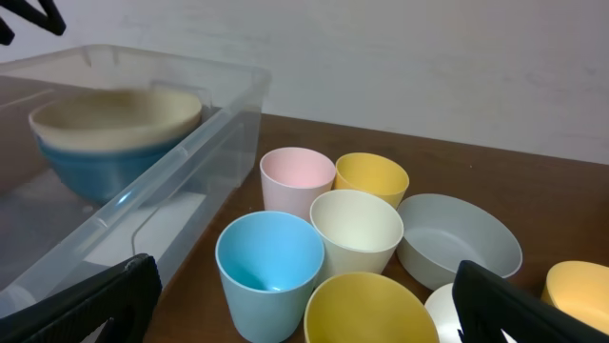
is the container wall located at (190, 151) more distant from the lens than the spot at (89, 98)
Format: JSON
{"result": false}

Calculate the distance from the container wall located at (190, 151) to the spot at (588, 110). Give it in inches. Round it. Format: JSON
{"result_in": 26}

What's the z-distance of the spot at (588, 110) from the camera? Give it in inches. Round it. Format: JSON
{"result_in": 21}

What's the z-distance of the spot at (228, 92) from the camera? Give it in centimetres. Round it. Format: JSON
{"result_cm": 42}

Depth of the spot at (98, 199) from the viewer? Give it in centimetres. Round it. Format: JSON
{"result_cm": 31}

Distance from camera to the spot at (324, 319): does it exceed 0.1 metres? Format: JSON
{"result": true}

